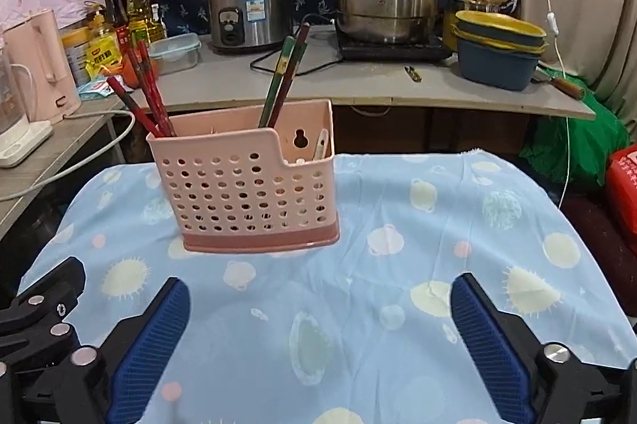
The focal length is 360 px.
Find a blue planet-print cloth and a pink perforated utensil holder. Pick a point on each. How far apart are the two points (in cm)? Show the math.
Blue planet-print cloth: pixel (320, 404), depth ≈ 24.8 cm
Pink perforated utensil holder: pixel (238, 187), depth ≈ 34.6 cm
Gap in the image plane ≈ 19.3 cm
Depth gap = 34.6 − 24.8 = 9.8 cm
Distance = √(gap in the image plane² + depth gap²) = √(19.3² + 9.8²) = 21.6 cm
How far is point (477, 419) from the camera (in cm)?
21.9
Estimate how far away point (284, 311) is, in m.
0.324
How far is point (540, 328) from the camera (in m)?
0.274
